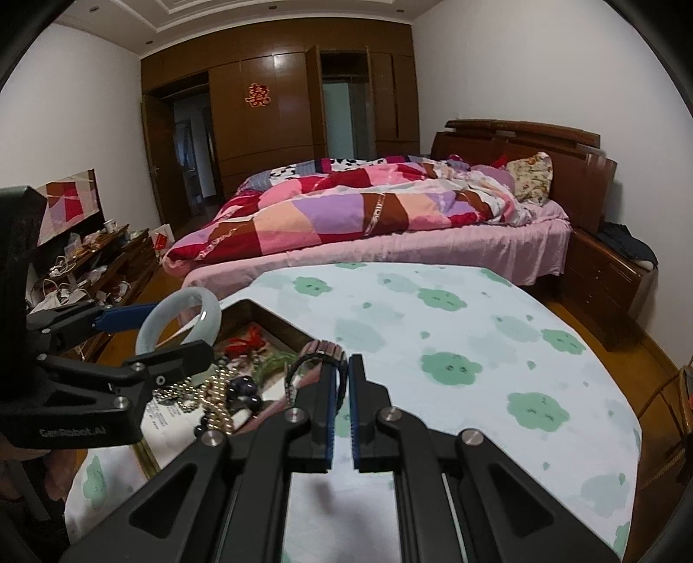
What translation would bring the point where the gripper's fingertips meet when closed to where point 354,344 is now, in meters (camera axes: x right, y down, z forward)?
(0.017, 0.019, 0.171)

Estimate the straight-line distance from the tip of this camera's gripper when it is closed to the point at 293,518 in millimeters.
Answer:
132

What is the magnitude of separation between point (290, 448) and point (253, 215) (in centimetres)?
106.2

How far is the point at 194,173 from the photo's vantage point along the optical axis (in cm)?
371.0

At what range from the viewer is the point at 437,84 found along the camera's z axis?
7.354 feet

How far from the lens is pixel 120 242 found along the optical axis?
1.510 metres

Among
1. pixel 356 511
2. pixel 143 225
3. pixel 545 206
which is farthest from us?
pixel 143 225

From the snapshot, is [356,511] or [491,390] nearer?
[356,511]

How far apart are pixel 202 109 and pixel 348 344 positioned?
4.797 metres

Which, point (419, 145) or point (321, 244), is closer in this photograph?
point (321, 244)

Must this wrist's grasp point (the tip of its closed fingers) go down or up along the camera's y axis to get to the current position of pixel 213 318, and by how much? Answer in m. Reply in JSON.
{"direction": "up", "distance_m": 0.023}

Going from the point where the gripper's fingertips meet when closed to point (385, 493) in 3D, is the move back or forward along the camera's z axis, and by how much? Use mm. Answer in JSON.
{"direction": "forward", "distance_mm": 27}

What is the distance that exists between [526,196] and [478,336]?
4.742ft

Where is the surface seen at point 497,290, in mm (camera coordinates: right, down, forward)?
(239, -8, 347)

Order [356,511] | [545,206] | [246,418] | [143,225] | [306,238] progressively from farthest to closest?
1. [143,225]
2. [545,206]
3. [306,238]
4. [246,418]
5. [356,511]

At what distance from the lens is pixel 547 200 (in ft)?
3.779

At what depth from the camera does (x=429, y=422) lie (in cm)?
20.6

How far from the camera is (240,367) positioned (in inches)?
10.77

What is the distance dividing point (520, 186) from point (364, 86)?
8.491 ft

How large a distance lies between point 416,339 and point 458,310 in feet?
0.265

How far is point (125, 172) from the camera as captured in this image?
1.879m

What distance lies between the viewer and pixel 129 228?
203.8 cm

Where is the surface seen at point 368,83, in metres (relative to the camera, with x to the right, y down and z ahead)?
(0.367, -2.600, 2.467)

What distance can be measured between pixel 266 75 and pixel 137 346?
3.493 meters

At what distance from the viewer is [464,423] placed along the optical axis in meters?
0.198

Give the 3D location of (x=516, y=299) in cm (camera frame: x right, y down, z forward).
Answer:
(25.9, 0.5, 32.5)

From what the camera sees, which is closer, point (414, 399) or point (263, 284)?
point (414, 399)
